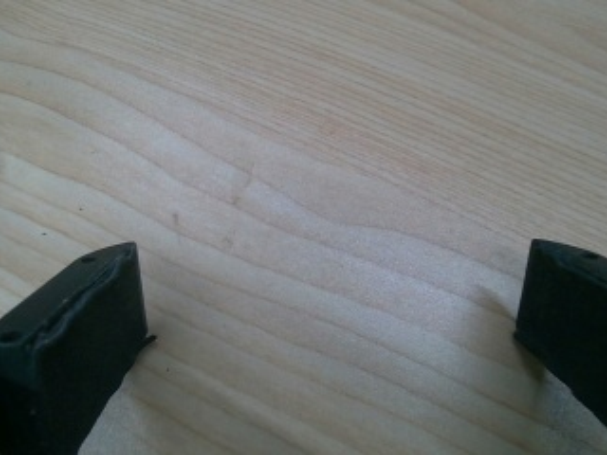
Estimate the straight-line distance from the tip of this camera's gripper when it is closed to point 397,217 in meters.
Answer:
0.022

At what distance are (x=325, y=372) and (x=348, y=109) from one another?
0.080 metres

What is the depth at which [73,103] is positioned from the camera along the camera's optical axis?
0.425 feet

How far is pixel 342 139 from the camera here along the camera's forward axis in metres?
0.125

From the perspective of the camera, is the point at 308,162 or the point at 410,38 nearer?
the point at 308,162

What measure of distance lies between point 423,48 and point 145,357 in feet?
0.431

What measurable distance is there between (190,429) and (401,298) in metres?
0.057

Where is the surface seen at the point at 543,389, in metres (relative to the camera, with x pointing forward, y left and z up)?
(0.093, -0.054, -0.036)

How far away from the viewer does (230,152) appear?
4.79 inches

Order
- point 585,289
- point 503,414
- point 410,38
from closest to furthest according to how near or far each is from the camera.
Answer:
point 585,289 → point 503,414 → point 410,38

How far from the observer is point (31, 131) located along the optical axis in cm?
12.4

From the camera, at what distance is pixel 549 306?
7.7 cm

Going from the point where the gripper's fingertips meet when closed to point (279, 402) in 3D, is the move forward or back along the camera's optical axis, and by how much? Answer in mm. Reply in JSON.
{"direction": "back", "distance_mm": 22}

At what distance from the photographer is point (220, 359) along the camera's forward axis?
94 mm

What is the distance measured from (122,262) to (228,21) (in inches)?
4.37

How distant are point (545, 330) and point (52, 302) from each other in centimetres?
8.6

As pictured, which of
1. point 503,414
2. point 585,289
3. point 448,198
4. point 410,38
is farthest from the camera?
point 410,38

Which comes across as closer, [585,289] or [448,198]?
[585,289]

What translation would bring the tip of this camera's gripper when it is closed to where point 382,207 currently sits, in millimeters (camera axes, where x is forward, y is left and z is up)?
(1, -16, 12)

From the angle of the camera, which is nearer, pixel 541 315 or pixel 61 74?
pixel 541 315

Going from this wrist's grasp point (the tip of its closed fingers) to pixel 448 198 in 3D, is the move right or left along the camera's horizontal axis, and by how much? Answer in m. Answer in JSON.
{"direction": "right", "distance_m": 0.034}

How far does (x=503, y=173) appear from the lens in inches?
4.73

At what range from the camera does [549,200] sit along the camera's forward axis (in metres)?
0.116

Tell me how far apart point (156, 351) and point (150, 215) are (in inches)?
1.46

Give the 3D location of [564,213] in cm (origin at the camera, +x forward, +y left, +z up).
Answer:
(11.4, -7.1, 0.4)

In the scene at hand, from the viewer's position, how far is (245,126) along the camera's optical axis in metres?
0.127

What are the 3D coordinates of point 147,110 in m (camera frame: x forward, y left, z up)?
(0.129, 0.049, 0.037)
